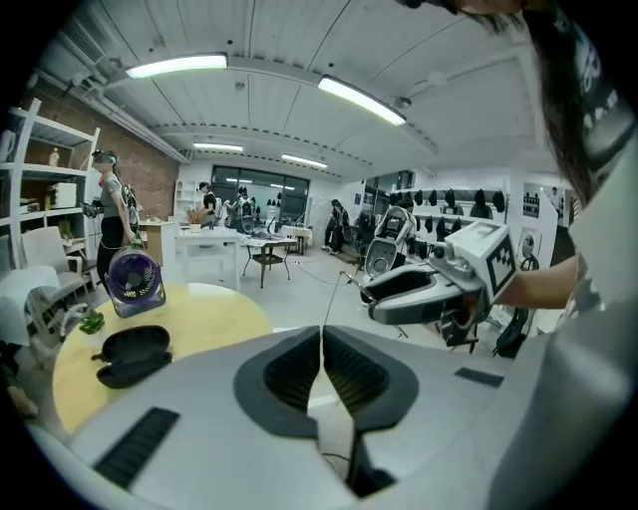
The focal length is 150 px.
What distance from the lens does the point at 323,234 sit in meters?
5.256

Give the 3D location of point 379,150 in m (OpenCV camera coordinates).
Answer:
(1.346, -2.322, 2.863)

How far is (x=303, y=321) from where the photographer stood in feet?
4.982

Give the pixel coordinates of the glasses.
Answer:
[355,283]

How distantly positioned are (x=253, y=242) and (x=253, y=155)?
3786mm

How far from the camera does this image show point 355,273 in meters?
3.199

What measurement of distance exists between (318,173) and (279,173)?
130.9cm

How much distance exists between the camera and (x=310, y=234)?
411.5 centimetres

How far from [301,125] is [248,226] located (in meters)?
2.483

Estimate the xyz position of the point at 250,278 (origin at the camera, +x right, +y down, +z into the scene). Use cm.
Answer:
(-106.6, 38.6, 218.6)

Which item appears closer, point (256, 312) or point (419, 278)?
point (419, 278)

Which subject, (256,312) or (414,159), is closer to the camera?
(256,312)

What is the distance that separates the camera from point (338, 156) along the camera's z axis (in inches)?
134.85

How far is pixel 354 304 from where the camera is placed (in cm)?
202.0

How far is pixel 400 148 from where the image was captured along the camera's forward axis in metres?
2.523

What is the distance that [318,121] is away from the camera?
217.6 cm

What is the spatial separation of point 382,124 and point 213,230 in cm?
294.9

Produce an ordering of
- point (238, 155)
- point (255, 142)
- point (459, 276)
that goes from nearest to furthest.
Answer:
point (459, 276) → point (255, 142) → point (238, 155)
